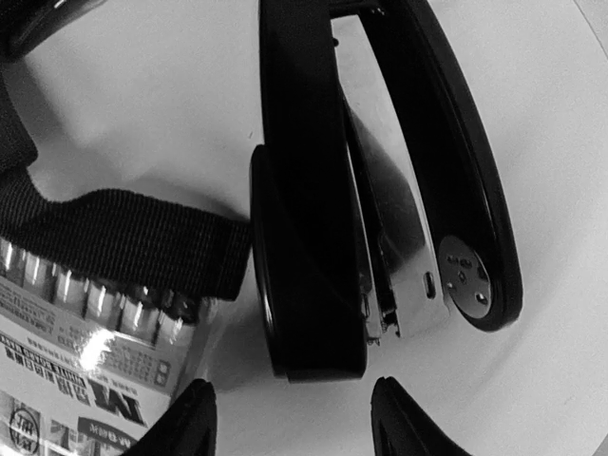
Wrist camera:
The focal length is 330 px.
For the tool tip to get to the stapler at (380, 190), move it 19 millimeters to the right, 60 millimeters up and 17 millimeters forward.
